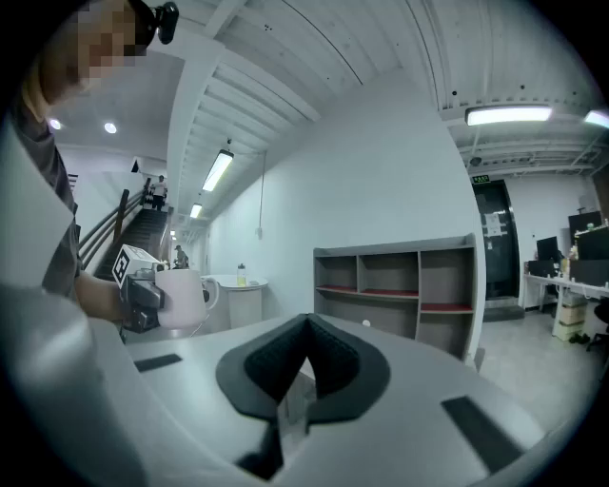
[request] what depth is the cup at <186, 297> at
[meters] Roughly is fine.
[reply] Its depth is about 0.18 meters.
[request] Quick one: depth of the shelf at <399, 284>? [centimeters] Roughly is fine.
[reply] Roughly 71 centimeters.
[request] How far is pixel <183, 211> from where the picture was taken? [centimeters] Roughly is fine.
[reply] The camera is 408 centimeters from pixel <183, 211>.
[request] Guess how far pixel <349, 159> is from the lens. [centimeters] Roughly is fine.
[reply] It's 100 centimeters away.
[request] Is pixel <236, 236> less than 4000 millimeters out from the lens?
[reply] yes
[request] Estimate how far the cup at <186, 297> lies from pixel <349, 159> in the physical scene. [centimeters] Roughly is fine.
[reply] Around 122 centimeters, point to point.
